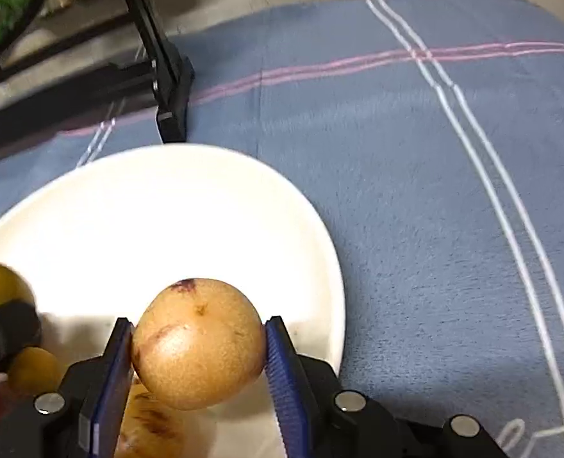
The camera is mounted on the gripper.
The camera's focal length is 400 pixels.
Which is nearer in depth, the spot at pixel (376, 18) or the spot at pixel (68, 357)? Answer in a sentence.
The closer one is the spot at pixel (68, 357).
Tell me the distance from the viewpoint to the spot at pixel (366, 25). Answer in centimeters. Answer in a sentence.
It's 35.5 centimetres away.
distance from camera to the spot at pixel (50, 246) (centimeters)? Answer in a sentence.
I'd say 23.1 centimetres.
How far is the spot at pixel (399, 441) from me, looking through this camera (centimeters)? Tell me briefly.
6.9 centimetres.
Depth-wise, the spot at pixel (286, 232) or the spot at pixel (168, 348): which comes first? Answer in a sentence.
The spot at pixel (168, 348) is nearer the lens.
